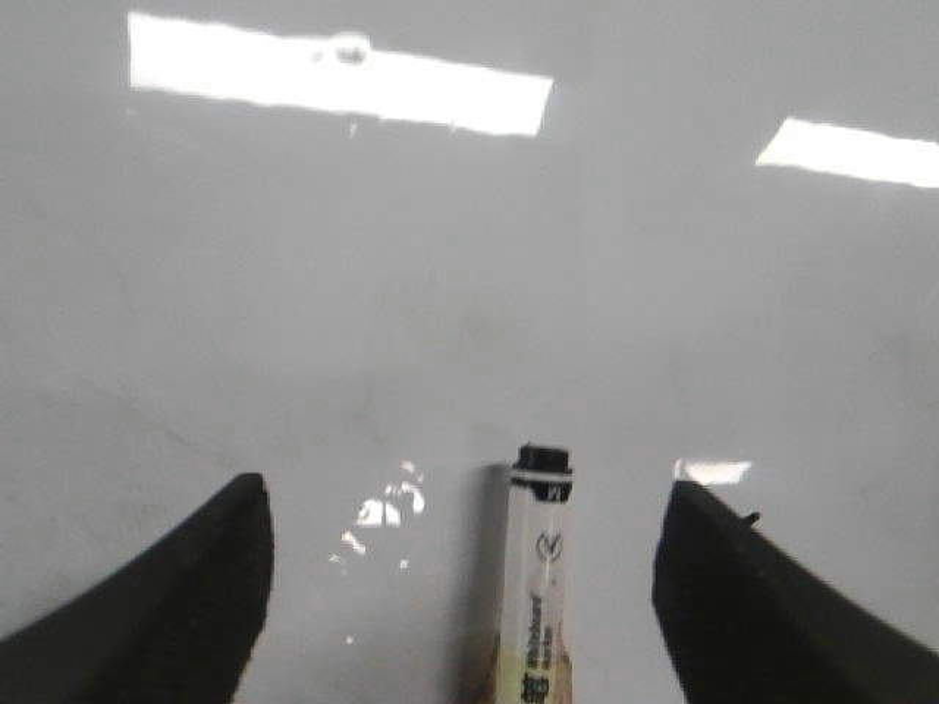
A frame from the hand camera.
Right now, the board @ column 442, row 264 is 9.1cm from the gripper tips.
